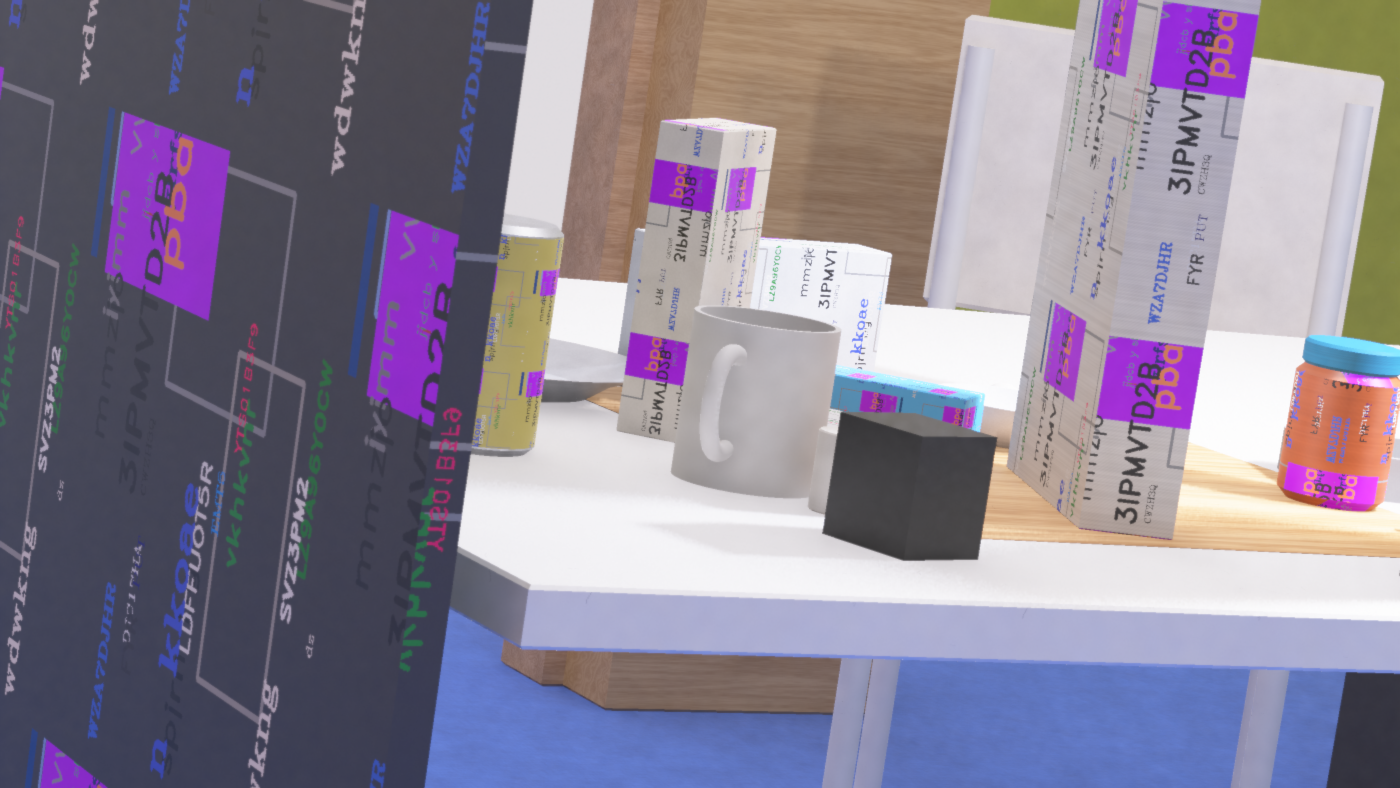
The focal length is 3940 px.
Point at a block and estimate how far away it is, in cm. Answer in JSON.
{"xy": [909, 486], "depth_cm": 193.3}
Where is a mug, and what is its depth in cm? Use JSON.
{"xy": [754, 400], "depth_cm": 205.4}
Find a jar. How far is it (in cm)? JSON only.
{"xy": [1341, 424], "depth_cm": 230.3}
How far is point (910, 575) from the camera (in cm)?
189.9
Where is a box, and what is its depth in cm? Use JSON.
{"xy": [691, 256], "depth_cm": 218.7}
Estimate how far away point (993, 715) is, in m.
4.75
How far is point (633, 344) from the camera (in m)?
2.20
